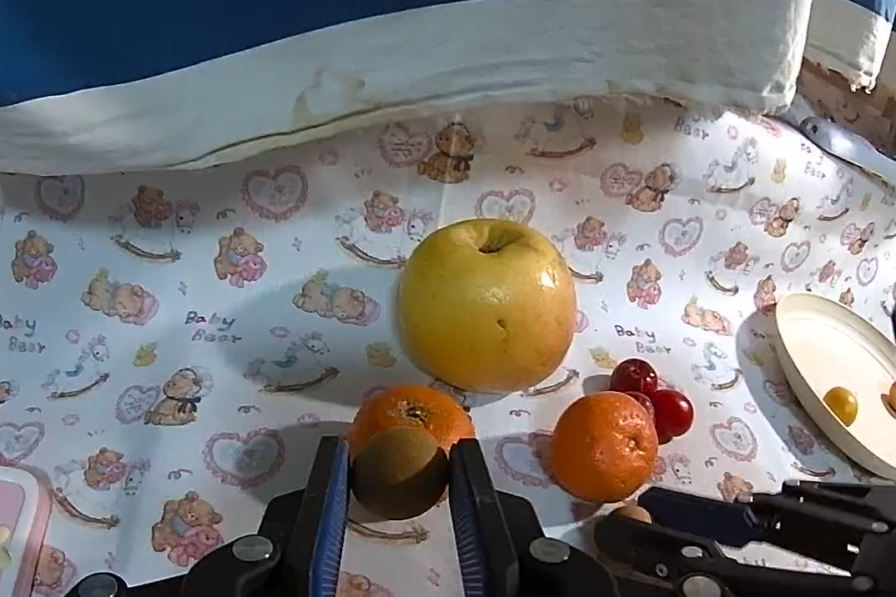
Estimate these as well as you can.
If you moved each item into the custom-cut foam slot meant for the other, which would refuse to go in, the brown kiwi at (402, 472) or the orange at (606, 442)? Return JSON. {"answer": "the orange"}
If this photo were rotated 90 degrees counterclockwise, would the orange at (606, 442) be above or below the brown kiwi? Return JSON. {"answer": "above"}
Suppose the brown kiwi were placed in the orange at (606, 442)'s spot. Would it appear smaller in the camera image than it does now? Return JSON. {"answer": "yes"}
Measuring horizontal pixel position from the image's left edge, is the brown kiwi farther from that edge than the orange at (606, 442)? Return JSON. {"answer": "no"}
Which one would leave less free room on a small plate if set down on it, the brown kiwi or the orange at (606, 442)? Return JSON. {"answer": "the orange"}
